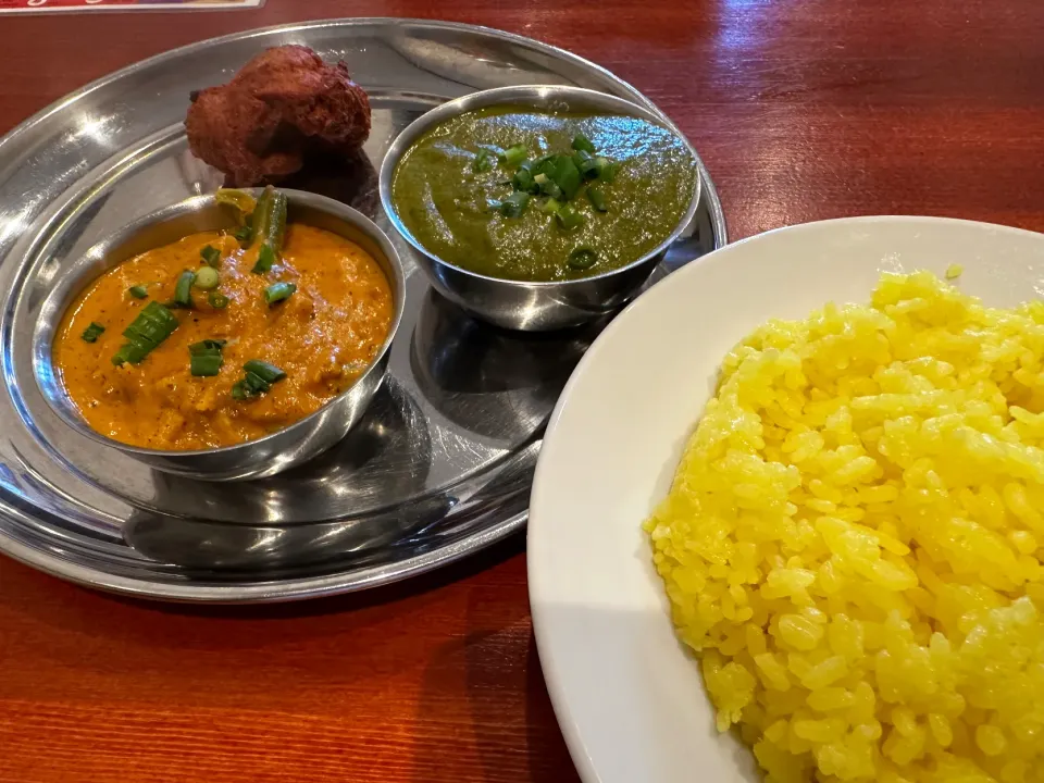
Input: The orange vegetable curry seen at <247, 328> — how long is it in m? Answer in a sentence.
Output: The longest side of the orange vegetable curry seen at <247, 328> is approximately 0.091 m.
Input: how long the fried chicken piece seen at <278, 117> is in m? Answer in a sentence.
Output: The physical length of the fried chicken piece seen at <278, 117> comes to roughly 0.057 m.
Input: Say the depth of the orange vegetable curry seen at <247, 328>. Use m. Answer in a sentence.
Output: The z-distance from the camera to the orange vegetable curry seen at <247, 328> is 0.269 m.
